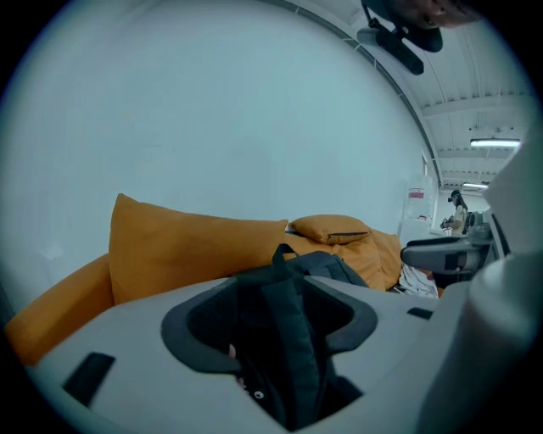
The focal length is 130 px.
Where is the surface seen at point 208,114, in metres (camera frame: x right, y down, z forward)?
(-0.236, -0.385, 0.379)

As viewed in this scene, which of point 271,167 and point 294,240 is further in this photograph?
point 271,167

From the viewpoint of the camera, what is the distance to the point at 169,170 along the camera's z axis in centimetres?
36.7

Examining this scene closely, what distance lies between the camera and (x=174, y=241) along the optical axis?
0.786 ft

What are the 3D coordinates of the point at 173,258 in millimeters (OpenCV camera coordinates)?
(-210, 92, 230)

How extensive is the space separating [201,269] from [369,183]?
99.1 centimetres

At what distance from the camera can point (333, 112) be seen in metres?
0.56

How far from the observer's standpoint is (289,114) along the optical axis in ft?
1.58

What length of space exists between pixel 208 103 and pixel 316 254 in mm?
654

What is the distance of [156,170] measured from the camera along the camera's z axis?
350 millimetres

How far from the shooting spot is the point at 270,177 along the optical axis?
49.6 centimetres

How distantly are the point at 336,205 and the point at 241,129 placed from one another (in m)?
0.57

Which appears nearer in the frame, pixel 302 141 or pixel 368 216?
pixel 302 141

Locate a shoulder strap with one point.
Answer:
[293,340]

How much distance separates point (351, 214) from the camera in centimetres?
67.8

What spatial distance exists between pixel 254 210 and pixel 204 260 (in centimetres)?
28.0

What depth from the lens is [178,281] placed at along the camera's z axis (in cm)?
22.7

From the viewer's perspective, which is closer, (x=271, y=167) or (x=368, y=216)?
(x=271, y=167)
